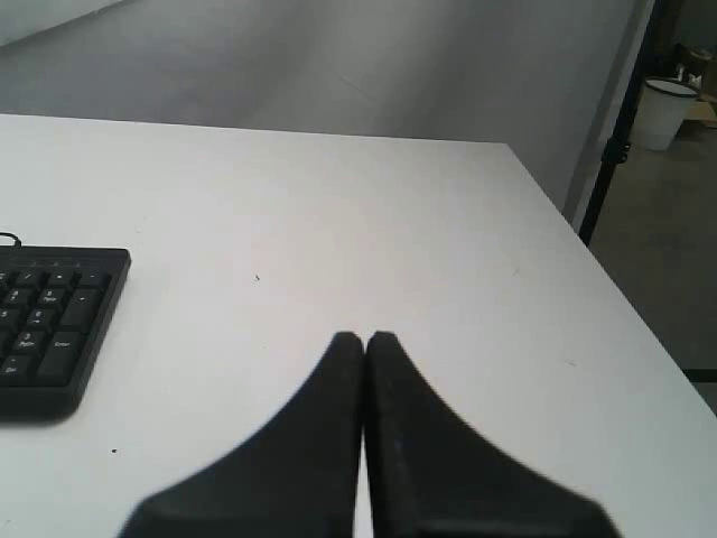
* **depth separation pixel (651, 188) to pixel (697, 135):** 531mm.
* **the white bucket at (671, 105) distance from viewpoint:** 2535mm.
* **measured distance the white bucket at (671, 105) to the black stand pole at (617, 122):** 2096mm.
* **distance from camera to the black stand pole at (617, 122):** 789mm.
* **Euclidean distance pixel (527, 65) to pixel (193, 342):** 675mm.
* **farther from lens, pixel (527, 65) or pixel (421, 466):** Pixel (527, 65).
